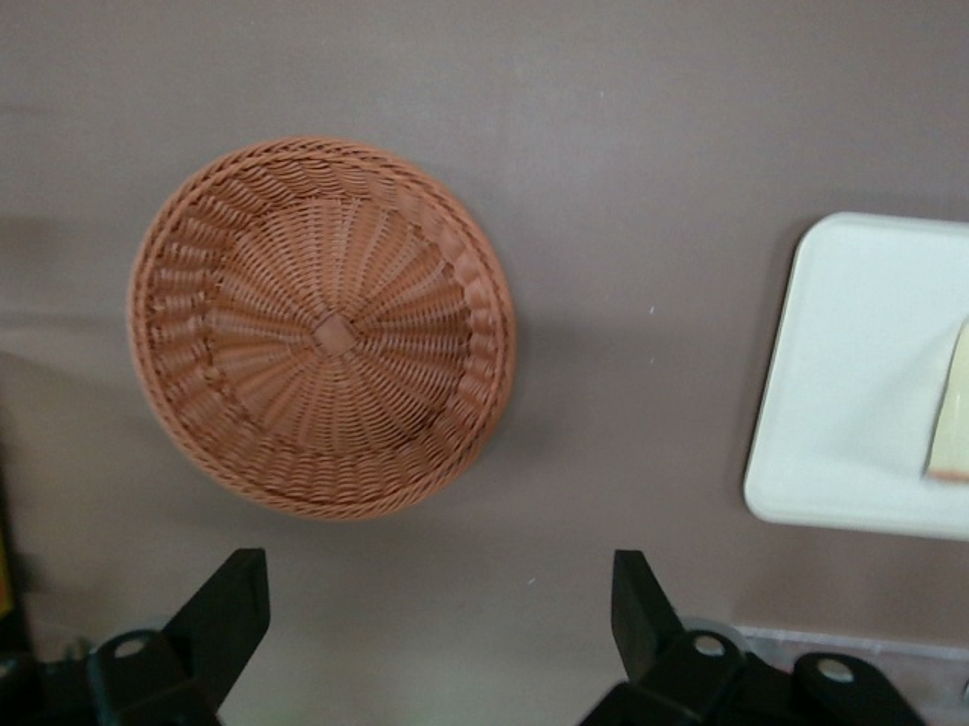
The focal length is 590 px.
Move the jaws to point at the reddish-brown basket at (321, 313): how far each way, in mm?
122 mm left and 46 mm up to line up with the reddish-brown basket.
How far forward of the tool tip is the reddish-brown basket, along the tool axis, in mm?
Approx. 327 mm.
